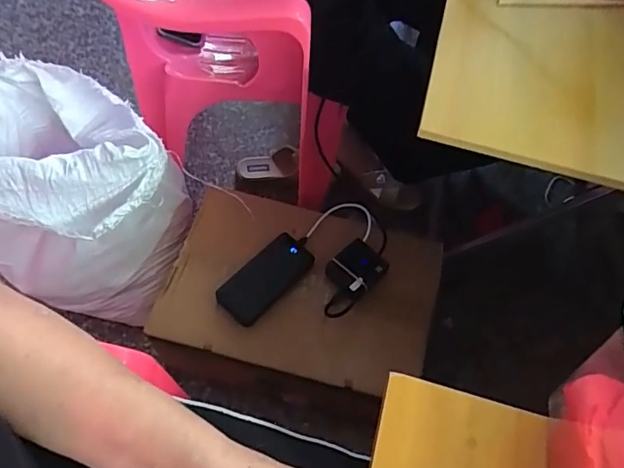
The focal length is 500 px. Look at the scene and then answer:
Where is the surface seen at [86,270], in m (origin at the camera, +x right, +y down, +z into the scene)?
(-0.367, 0.060, 0.811)

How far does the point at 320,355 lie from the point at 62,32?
1115mm

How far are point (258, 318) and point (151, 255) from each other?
249 mm

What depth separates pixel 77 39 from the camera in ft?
4.287

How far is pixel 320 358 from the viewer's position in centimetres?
73.7

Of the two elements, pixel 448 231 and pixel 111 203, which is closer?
pixel 111 203

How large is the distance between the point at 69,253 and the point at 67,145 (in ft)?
0.560

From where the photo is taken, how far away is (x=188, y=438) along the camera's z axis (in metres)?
0.305

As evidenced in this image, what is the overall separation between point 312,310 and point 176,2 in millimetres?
482

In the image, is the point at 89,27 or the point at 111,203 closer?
the point at 111,203

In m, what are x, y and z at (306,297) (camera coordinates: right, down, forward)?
(-0.008, 0.099, 0.783)

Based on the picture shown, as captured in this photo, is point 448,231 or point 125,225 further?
point 448,231

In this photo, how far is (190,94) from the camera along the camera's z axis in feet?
2.845

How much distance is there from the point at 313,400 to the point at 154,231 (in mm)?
393

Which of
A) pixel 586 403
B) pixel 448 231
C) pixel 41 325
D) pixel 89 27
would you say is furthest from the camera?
pixel 89 27

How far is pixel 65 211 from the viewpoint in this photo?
0.713 m

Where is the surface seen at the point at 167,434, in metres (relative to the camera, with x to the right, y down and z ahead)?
(-0.088, 0.122, 0.305)

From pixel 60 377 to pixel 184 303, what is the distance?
44.3cm

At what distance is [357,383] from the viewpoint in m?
0.732

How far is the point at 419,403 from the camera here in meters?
0.410

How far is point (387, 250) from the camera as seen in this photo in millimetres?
819

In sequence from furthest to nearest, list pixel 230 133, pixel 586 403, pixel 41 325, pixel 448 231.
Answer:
pixel 230 133 > pixel 448 231 > pixel 586 403 > pixel 41 325

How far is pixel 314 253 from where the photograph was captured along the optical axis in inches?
32.21
